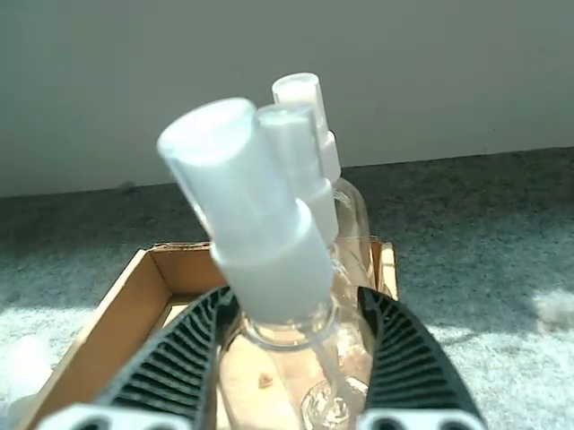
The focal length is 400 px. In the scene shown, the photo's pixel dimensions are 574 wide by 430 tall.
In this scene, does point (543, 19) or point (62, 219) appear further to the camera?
point (62, 219)

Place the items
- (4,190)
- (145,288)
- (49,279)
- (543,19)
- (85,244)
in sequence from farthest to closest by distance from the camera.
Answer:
1. (4,190)
2. (85,244)
3. (49,279)
4. (543,19)
5. (145,288)

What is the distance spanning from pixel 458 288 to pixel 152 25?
29.5 cm

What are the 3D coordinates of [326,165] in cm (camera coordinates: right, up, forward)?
(1.1, 2.0, 15.6)

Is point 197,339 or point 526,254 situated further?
point 526,254

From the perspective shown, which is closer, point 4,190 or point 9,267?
point 9,267

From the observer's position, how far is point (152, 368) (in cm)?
8.6

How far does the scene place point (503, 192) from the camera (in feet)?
0.995

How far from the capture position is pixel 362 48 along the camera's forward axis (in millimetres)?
312

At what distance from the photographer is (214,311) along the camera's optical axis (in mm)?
107

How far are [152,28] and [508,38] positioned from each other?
271 mm

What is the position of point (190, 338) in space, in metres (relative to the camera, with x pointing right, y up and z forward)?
(-0.026, -0.030, 0.098)

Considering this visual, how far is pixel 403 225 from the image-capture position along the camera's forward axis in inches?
11.49

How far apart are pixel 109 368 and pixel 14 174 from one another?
12.40 inches

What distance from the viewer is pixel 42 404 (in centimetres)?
17.7

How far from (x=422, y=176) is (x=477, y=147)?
0.056 m

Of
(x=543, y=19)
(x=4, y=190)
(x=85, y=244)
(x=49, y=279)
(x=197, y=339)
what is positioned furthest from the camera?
(x=4, y=190)

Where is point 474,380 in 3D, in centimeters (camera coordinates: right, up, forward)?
(8.4, -7.8, 19.2)

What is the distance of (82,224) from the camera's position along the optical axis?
1.217ft

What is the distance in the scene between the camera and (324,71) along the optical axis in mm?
325

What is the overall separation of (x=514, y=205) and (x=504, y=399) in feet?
0.497

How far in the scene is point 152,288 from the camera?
0.819ft

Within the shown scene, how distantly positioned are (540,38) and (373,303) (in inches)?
11.12
